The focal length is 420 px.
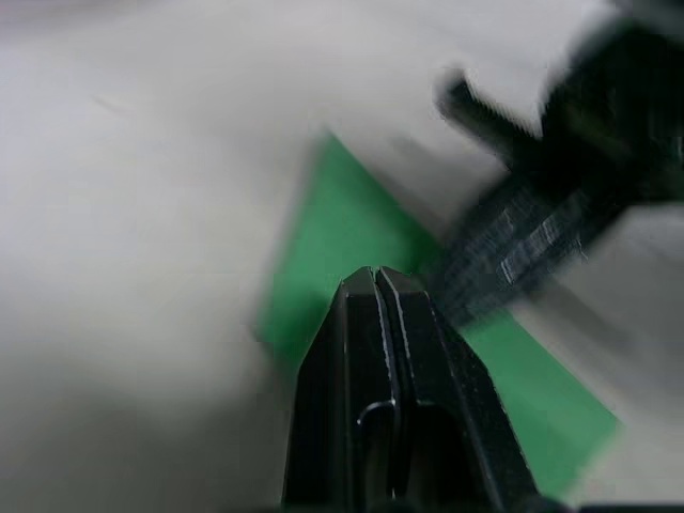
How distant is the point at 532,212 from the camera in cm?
12.6

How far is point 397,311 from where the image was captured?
0.232 ft

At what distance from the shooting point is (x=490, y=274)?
4.83 inches

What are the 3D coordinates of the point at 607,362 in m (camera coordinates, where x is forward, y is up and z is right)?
(0.132, -0.034, 0.084)

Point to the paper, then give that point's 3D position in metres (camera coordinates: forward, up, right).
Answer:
[340, 219], at (0.155, 0.013, -0.001)

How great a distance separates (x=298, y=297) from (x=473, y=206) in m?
0.063

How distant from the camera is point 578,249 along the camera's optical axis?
124 mm

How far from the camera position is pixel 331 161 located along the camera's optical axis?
7.12 inches

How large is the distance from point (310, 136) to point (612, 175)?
0.121 meters

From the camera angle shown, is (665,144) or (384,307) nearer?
(384,307)

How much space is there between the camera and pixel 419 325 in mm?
69

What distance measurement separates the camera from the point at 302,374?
0.067m

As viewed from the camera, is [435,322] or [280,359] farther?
[280,359]

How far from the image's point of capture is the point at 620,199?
12.4 cm

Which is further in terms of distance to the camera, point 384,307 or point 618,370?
point 618,370

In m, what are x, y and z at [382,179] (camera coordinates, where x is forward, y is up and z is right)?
(0.178, 0.032, 0.017)

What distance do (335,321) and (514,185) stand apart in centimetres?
8.7

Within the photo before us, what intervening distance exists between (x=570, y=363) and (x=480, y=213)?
5.4 cm
